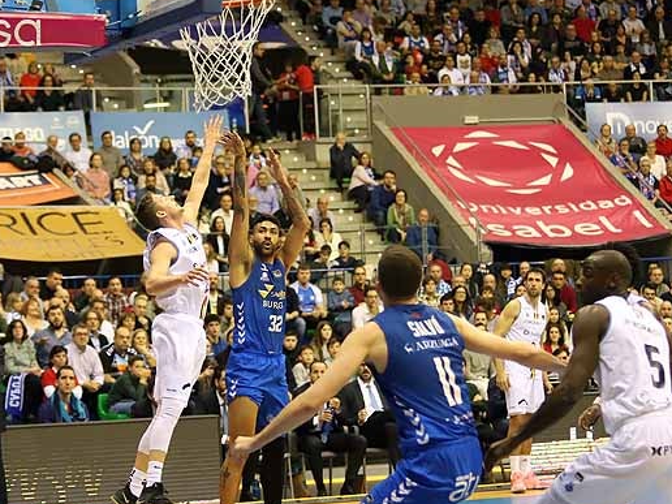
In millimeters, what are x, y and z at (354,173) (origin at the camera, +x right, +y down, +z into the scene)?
(302, -1254, 28690)

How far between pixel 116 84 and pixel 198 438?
13985 mm

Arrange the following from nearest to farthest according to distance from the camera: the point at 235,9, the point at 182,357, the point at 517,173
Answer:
the point at 182,357 → the point at 235,9 → the point at 517,173

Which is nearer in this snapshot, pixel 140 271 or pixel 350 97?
pixel 140 271

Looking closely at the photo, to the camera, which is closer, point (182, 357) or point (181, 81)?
point (182, 357)

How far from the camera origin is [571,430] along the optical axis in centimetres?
2034

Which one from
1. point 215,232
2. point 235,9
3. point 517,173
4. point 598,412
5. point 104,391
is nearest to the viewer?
point 598,412

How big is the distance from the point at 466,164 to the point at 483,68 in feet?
9.28

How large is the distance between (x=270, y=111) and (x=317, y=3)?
12.5ft

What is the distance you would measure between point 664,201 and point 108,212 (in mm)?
9734

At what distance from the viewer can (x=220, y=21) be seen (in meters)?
14.4

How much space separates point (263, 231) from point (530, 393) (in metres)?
7.82

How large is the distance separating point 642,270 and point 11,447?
11821mm

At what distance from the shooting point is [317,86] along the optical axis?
30.6 meters

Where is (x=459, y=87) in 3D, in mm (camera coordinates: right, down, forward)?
(2171, -2898, 31632)

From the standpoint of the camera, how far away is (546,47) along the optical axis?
33438 millimetres

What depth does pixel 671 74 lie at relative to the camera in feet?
108

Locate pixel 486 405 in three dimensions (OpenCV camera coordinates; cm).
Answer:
(166, 170, 1986)

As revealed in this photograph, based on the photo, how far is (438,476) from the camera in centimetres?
797

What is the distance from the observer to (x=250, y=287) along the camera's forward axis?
40.2 ft

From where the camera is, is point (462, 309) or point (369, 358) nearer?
point (369, 358)

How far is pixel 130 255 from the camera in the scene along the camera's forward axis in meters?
24.4

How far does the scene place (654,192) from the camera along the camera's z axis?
1172 inches
